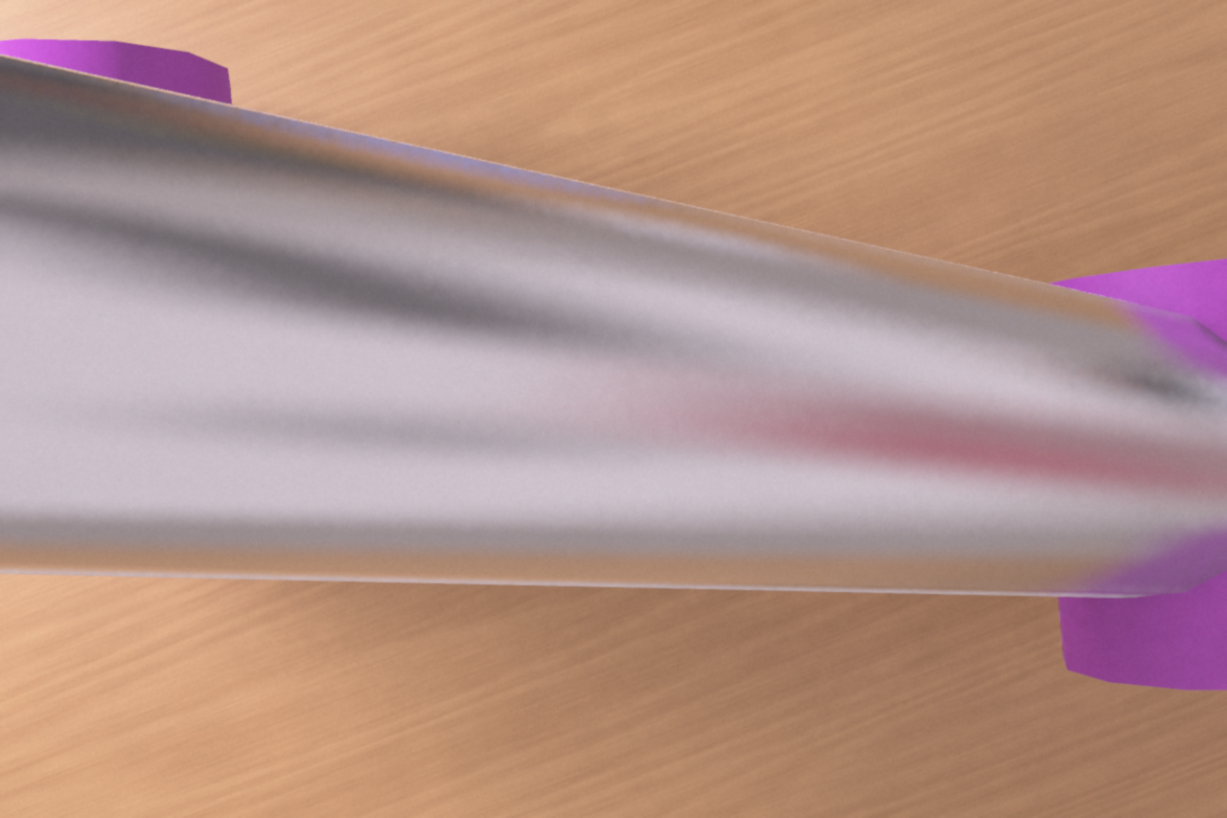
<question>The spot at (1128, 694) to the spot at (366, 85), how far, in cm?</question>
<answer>Straight line: 30.7 cm.</answer>
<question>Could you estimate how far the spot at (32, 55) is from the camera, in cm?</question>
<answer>About 34.6 cm.</answer>
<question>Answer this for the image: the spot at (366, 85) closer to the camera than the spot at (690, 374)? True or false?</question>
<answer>False</answer>
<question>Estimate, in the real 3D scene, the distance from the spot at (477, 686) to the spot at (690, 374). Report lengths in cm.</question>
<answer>They're about 26.9 cm apart.</answer>
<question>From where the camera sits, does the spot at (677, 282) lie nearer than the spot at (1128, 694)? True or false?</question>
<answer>True</answer>
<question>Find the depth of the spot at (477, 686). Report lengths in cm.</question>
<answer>About 48.1 cm.</answer>
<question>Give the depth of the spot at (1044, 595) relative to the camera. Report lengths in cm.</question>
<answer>33.9 cm or so.</answer>
